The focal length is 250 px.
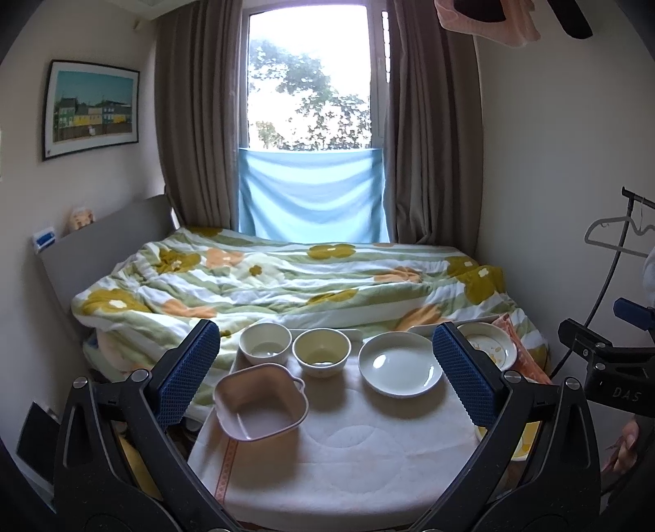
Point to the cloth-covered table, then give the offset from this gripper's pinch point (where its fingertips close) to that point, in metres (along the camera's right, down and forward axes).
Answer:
(348, 463), offset (0.033, 0.291, 0.156)

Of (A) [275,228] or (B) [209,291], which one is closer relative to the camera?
(B) [209,291]

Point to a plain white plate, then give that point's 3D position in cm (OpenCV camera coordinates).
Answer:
(400, 364), at (15.5, 24.0, 48.2)

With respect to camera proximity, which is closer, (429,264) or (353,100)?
(429,264)

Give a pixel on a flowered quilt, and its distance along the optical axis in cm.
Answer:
[287,282], 115.4 cm

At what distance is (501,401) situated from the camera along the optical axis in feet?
0.19

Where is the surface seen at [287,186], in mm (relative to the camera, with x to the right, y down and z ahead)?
(-269, -437, 1640)

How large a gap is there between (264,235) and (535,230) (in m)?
1.65

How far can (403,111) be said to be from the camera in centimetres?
139.1

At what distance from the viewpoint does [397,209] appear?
1603mm

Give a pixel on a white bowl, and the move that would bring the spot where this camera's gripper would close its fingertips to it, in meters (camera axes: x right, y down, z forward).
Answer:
[265,343], offset (-0.142, 0.176, 0.413)

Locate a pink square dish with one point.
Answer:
(260, 403)

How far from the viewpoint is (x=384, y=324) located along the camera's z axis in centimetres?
86.9

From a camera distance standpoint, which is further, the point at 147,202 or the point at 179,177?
the point at 179,177

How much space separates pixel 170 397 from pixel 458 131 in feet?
5.70

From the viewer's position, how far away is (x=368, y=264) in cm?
125.1

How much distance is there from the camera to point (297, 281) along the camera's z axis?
115.3 centimetres

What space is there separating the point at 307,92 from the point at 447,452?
2.02m

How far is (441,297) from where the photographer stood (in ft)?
3.06

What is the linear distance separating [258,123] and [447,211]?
1.46 metres

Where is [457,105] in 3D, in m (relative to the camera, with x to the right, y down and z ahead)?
(0.834, -0.935, 1.260)

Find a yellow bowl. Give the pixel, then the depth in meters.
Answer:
(322, 351), 0.516 meters

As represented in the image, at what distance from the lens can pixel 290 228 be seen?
1.69 meters
